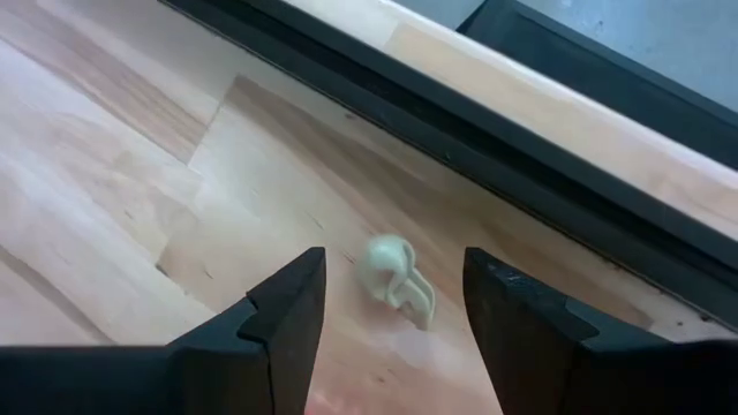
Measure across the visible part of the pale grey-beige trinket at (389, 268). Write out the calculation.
Physical size ≈ 3.0 cm
Opposite edges: (364, 251), (435, 300)
Size in pixels = √((435 - 364)² + (300 - 251)²) = 86 px
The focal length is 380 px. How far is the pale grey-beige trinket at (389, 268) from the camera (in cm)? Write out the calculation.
Depth = focal length · physical size / size in pixels = 380 · 3.0 / 86 = 13.3 cm
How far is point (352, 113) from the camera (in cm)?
13.9
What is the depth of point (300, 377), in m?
0.078
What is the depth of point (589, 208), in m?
0.105
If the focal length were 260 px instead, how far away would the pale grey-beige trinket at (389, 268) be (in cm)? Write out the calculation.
Depth = focal length · physical size / size in pixels = 260 · 3.0 / 86 = 9.1 cm
